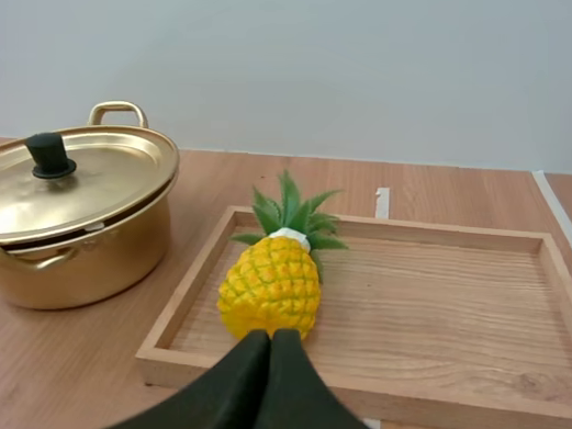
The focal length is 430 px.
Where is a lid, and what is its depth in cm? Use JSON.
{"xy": [34, 189], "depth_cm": 28.3}
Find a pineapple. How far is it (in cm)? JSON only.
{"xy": [270, 288], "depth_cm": 22.4}
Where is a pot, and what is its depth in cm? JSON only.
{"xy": [68, 211], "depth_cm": 26.6}
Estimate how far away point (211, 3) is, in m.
0.412
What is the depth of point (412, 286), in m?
0.305
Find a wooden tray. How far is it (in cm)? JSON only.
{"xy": [456, 328], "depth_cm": 27.3}
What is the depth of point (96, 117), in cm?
38.1
